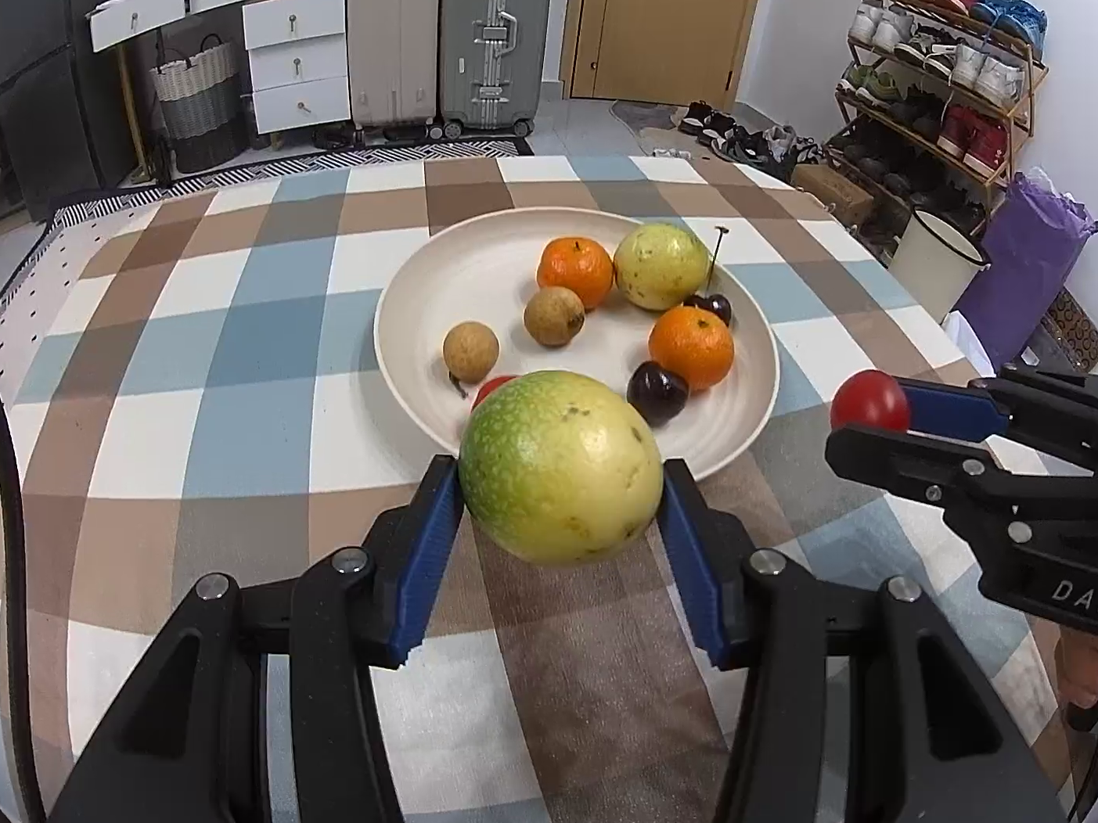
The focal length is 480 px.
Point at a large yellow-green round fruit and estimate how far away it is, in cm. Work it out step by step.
Location: (660, 260)
Edge pixels: (627, 298), (691, 234)
Size in pixels = sqrt((691 - 627)**2 + (298 - 234)**2) = 91 px
Real size ~ 5.5 cm
Distance from the camera = focal length * real size / size in pixels = 480 * 5.5 / 91 = 29.0 cm
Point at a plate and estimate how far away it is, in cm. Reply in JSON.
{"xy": [478, 270], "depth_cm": 30.7}
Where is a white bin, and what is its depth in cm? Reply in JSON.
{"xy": [934, 260], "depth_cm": 100.9}
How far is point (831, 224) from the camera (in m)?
0.467
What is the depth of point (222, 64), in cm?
130.3
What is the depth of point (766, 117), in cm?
223.1
